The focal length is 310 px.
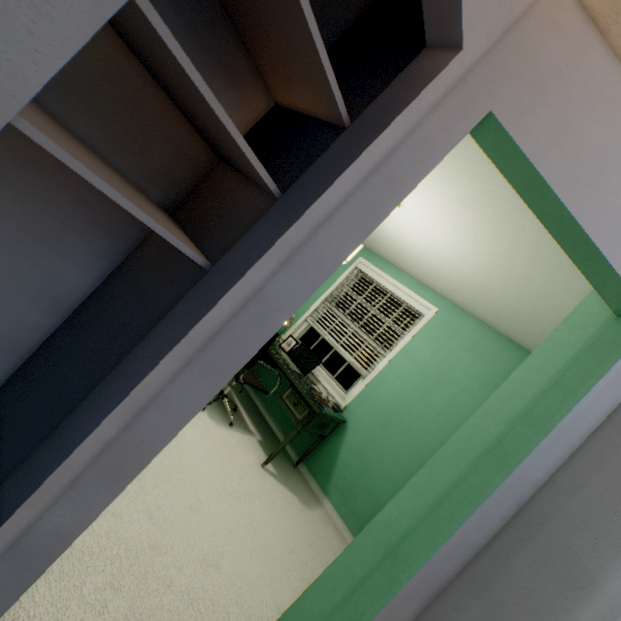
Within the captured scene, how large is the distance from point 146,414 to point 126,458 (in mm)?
139

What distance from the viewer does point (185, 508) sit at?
1800mm

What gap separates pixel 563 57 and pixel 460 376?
108 inches

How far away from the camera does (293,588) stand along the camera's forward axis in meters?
1.95

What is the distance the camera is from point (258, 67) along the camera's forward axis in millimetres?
1068

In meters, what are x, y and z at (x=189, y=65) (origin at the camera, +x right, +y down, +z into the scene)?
(-0.25, -0.51, 0.64)

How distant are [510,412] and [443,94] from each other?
1.26 meters

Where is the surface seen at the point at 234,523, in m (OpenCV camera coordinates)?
(-0.49, 1.37, 2.00)

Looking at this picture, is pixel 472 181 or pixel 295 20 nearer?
pixel 295 20

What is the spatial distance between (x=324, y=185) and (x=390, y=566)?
1314mm

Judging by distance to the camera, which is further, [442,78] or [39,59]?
[442,78]

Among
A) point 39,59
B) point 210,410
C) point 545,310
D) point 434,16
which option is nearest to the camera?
point 39,59

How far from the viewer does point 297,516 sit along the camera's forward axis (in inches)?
104

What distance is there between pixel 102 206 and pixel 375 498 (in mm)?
3200

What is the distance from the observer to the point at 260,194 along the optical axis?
3.27ft

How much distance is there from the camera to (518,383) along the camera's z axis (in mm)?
1426

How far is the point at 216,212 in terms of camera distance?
1.06 m

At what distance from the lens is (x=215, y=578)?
62.7 inches

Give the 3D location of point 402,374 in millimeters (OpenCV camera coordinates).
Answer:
(996, 690, 3373)

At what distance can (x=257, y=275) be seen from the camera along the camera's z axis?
842mm

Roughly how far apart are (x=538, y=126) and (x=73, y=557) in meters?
2.21

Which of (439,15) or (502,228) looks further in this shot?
(502,228)

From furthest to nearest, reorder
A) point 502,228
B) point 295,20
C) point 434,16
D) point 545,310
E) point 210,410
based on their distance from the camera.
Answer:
1. point 210,410
2. point 545,310
3. point 502,228
4. point 434,16
5. point 295,20
